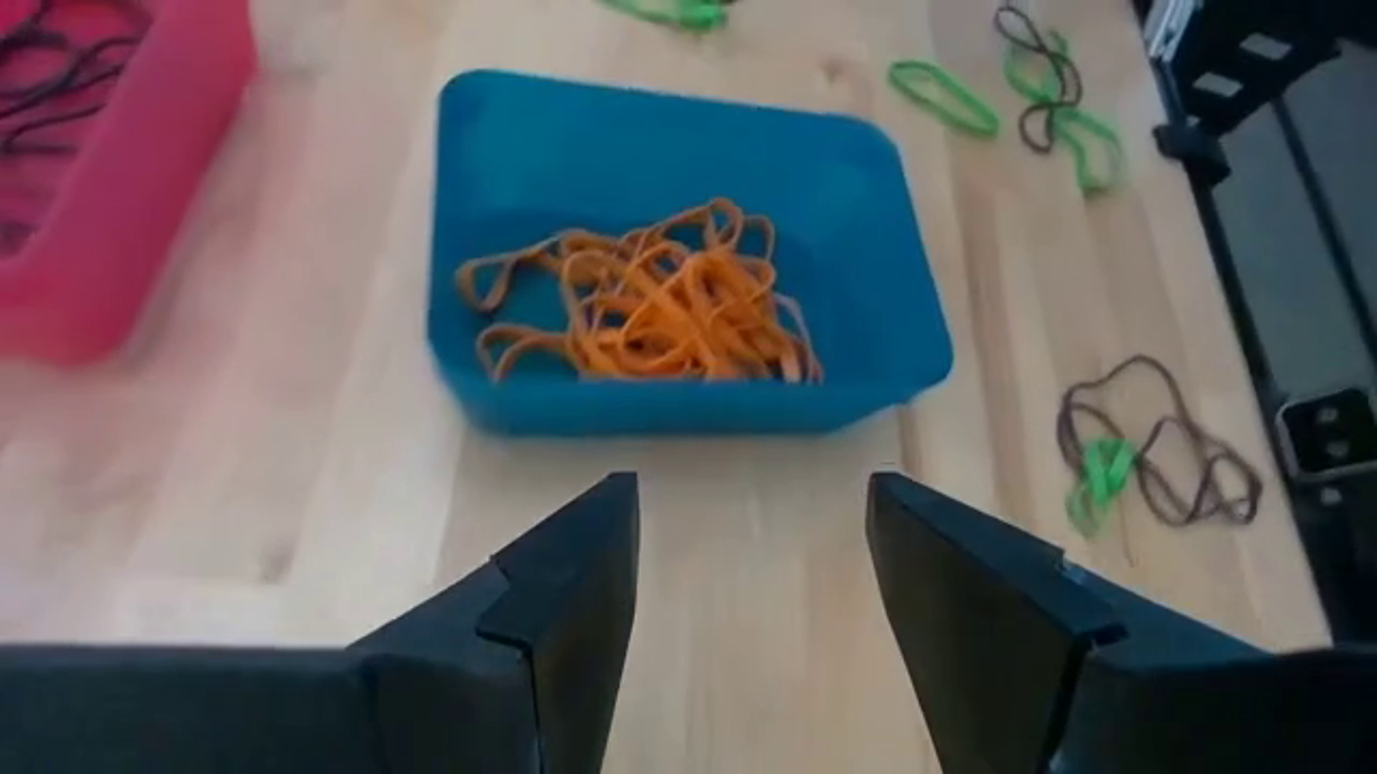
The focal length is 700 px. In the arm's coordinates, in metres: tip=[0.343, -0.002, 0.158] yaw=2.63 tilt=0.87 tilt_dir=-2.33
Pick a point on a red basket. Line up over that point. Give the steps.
Red basket: pixel (97, 201)
Spot straight below the gripper: (599, 651)
Offset right in the picture ~ -0.170 m
Offset up in the picture ~ 0.115 m
Picture right, in the arm's axes = (cos(yaw), sin(yaw)) = (cos(2.63), sin(2.63)) = (-0.872, 0.490)
Picture up, in the arm's axes = (-sin(yaw), cos(yaw)) = (-0.490, -0.872)
Move = offset right * picture right + offset up * picture up = -0.170 * (-0.872, 0.490) + 0.115 * (-0.490, -0.872) = (0.092, -0.184) m
New position = tip + move = (0.343, -0.002) + (0.092, -0.184) = (0.435, -0.186) m
Length of the move = sqrt(0.092**2 + (-0.184)**2) = 0.206 m
Lined up already (within 0.02 m)? 0.206 >= 0.02, so no
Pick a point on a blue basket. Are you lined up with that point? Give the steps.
Blue basket: pixel (566, 153)
Spot straight below the gripper: (599, 651)
Offset right in the picture ~ -0.033 m
Offset up in the picture ~ 0.188 m
Picture right, in the arm's axes = (cos(yaw), sin(yaw)) = (cos(2.63), sin(2.63)) = (-0.872, 0.490)
Picture up, in the arm's axes = (-sin(yaw), cos(yaw)) = (-0.490, -0.872)
Move = offset right * picture right + offset up * picture up = -0.033 * (-0.872, 0.490) + 0.188 * (-0.490, -0.872) = (-0.063, -0.180) m
New position = tip + move = (0.343, -0.002) + (-0.063, -0.180) = (0.280, -0.182) m
Length of the move = sqrt((-0.063)**2 + (-0.180)**2) = 0.191 m
Lined up (within 0.02 m)? 0.191 >= 0.02, so no
